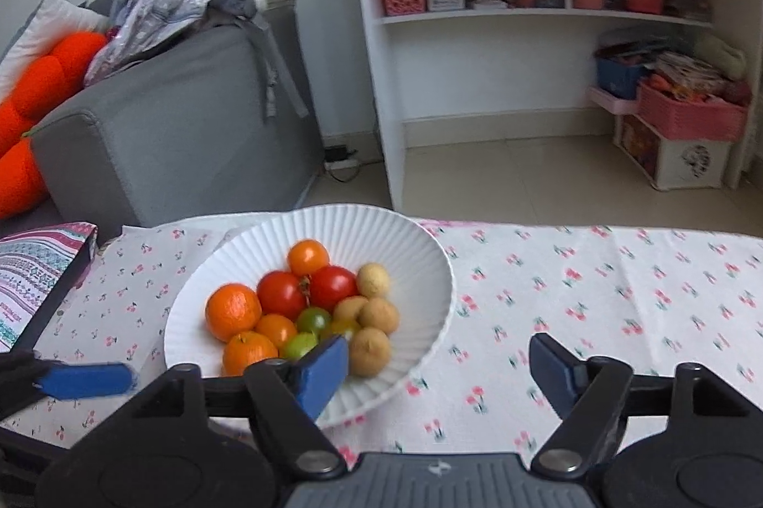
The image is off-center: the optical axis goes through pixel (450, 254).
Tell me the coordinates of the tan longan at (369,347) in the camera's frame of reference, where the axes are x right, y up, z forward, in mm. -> [-38, -55, 217]
